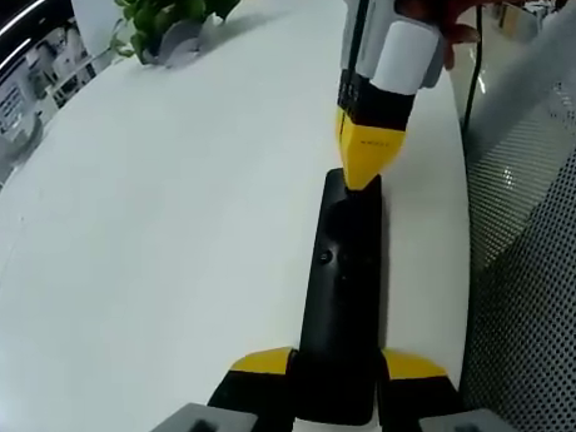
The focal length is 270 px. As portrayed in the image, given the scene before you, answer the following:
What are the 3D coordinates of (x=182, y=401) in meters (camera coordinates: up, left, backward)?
(-0.105, 0.068, -0.118)

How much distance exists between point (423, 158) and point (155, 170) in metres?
0.243

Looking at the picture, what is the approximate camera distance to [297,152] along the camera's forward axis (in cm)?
21.2

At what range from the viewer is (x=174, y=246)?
0.181m

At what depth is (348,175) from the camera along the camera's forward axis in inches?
5.80

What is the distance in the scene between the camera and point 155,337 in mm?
143

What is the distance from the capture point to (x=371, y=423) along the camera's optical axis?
0.307 feet

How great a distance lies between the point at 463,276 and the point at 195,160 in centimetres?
23.1

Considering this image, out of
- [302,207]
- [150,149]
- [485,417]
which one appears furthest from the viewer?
[150,149]

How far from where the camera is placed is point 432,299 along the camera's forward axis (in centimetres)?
12.5

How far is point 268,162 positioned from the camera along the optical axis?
21.1cm

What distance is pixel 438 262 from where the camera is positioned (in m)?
0.136

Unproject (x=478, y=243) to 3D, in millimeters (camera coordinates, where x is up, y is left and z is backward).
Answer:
(-19, -123, -140)

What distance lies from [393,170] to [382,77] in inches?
3.93

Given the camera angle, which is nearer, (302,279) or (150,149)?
(302,279)

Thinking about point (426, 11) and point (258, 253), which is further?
point (258, 253)

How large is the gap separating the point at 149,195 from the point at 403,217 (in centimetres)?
21.1

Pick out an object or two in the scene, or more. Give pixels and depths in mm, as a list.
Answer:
- black remote control [342,297]: 115 mm
